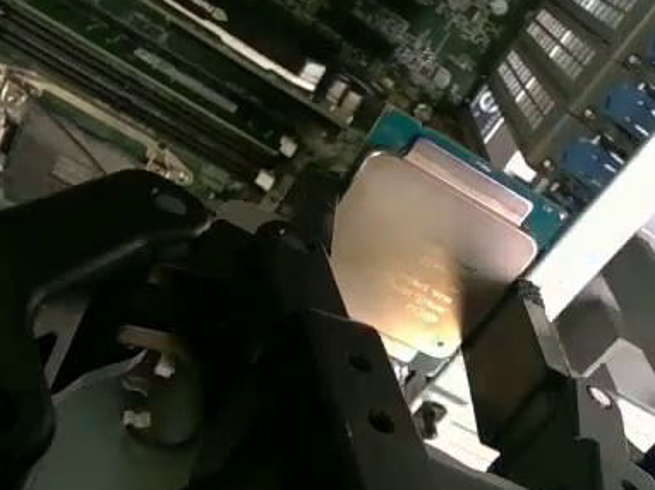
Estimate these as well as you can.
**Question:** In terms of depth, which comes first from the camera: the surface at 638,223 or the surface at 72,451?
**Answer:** the surface at 638,223

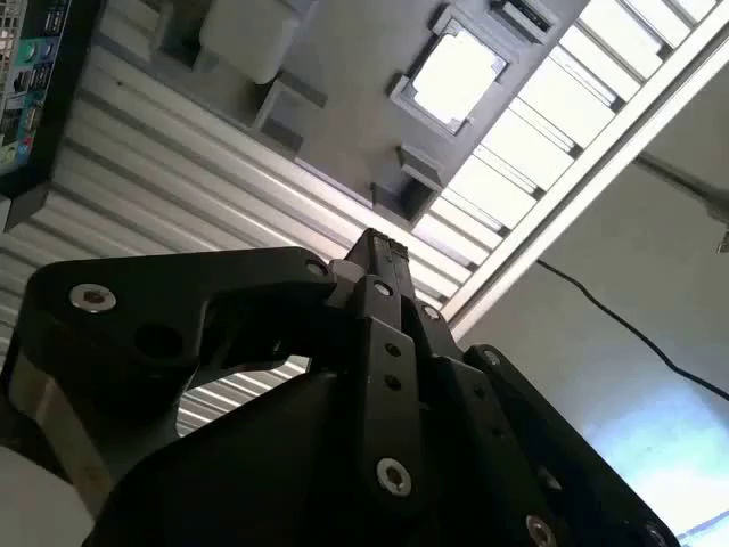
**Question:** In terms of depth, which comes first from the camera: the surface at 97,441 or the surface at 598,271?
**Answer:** the surface at 97,441

